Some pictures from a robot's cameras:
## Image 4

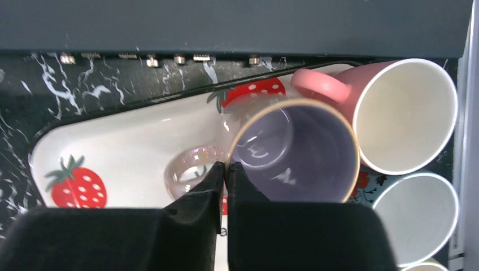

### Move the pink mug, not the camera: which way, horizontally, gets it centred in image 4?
left

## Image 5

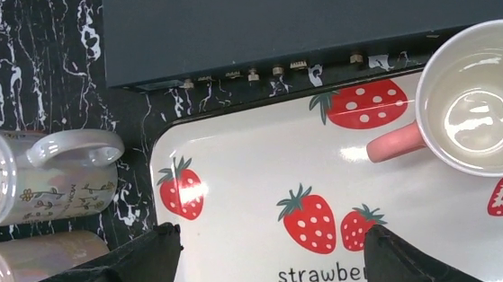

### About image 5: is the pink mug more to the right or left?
right

